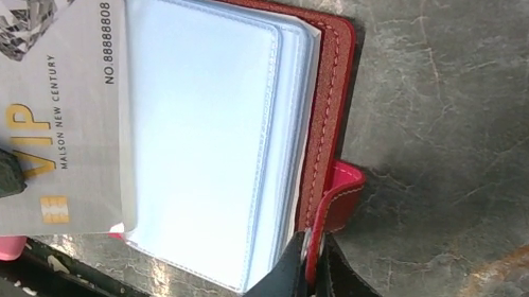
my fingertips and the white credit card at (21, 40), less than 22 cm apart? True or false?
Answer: True
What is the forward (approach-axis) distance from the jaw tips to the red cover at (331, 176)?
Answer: Around 1.3 cm to go.
